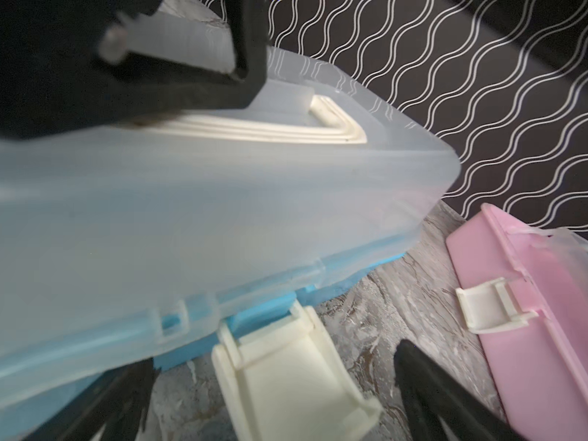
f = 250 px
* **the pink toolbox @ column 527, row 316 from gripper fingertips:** 28.3 cm.
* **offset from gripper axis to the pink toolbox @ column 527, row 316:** Right by 24.1 cm, down by 9.8 cm.
